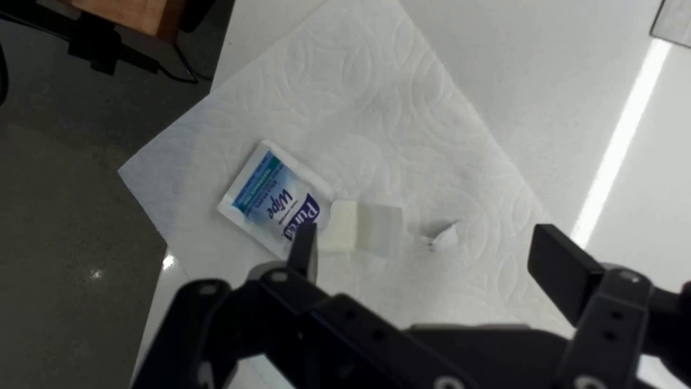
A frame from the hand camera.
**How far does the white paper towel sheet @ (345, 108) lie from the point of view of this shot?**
Approximately 0.208 metres.

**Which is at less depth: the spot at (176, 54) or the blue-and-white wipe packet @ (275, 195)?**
The blue-and-white wipe packet @ (275, 195).

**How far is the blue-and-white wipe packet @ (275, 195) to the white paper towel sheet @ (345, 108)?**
Approximately 0.059 metres.

